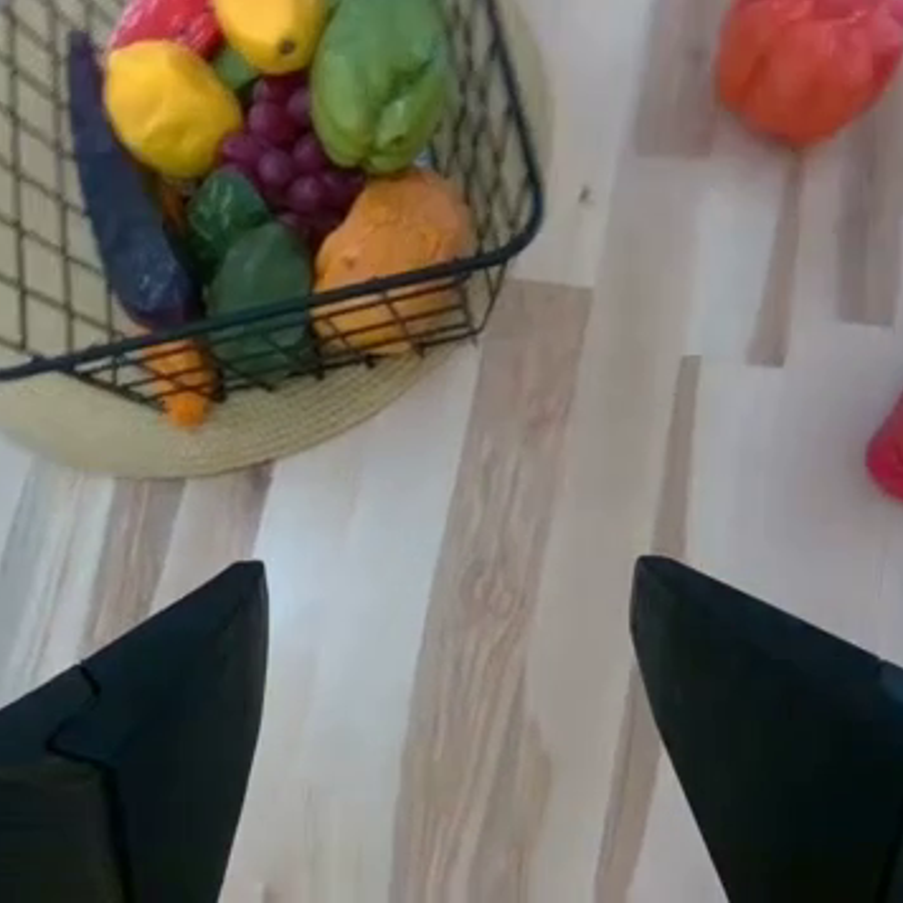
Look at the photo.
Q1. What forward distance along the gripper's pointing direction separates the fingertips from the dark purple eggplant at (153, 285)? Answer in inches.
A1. 10.6 in

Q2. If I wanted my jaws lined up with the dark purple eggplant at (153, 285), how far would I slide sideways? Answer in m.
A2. left: 0.108 m

